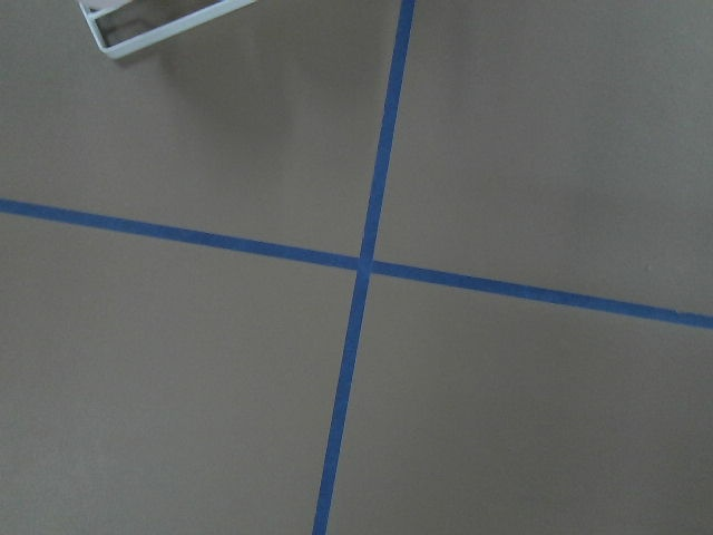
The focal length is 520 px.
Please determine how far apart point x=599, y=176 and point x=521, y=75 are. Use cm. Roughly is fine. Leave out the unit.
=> 9
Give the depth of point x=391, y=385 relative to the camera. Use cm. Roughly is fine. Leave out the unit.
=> 38
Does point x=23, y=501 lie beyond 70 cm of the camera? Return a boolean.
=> false
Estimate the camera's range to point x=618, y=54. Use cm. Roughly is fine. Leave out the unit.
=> 38
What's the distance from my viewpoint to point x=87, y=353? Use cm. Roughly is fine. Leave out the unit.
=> 38
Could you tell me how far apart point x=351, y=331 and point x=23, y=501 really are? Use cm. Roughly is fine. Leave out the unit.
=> 27
